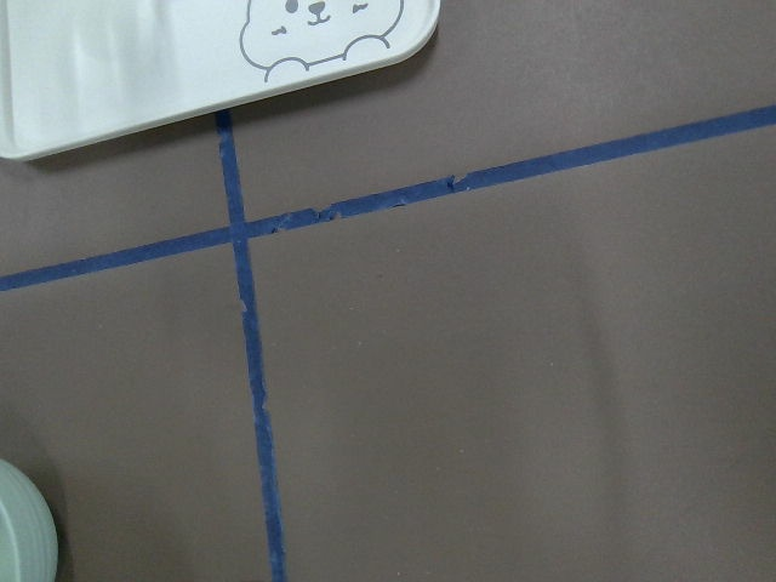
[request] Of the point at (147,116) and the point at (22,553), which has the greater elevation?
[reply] The point at (22,553).
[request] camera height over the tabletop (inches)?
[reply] Approximately 12.1in.
